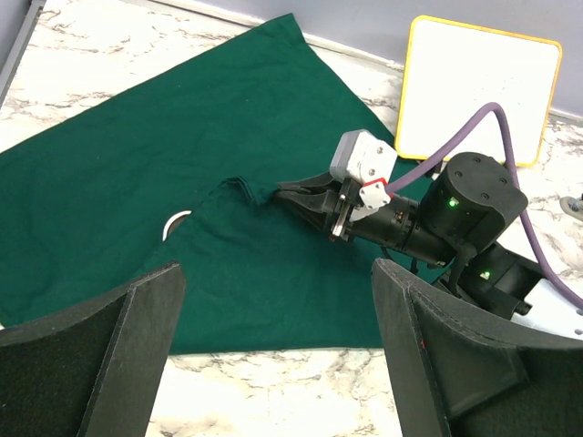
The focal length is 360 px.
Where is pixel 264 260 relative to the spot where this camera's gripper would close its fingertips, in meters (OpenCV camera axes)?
(-0.030, 0.028, 0.294)

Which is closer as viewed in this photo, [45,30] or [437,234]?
[437,234]

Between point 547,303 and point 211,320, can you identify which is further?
point 211,320

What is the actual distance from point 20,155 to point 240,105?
299mm

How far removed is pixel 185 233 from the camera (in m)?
0.42

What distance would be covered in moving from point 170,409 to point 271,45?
0.56 m

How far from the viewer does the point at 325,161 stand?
0.56 m

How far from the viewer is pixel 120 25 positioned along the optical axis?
54.9 centimetres

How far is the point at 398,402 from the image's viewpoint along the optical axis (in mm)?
118

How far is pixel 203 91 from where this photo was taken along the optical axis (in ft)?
1.78

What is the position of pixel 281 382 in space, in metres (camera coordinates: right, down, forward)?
(-0.017, 0.201, 0.448)

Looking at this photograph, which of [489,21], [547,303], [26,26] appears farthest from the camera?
[489,21]

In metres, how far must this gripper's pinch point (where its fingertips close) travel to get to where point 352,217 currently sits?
0.20

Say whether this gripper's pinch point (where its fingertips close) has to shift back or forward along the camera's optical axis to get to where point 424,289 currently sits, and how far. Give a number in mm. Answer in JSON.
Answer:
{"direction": "back", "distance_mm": 42}

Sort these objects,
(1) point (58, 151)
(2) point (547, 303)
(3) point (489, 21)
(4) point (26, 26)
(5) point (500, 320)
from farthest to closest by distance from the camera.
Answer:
1. (3) point (489, 21)
2. (4) point (26, 26)
3. (1) point (58, 151)
4. (2) point (547, 303)
5. (5) point (500, 320)

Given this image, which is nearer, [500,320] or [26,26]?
[500,320]

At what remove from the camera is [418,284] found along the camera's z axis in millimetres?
111

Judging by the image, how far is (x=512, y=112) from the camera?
0.61 metres

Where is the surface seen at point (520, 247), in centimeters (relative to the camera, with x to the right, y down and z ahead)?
(39.5, 4.2, 61.9)

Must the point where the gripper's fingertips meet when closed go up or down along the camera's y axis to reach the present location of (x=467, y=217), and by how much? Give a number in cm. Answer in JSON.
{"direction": "up", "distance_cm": 2.4}

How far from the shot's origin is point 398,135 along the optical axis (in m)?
0.57

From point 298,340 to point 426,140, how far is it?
377mm

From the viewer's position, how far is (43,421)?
67mm

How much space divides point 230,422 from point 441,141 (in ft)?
1.70

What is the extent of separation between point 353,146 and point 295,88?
0.35 m

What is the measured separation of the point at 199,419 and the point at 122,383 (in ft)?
1.23

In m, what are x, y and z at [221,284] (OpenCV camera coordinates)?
(-0.086, 0.072, 0.419)
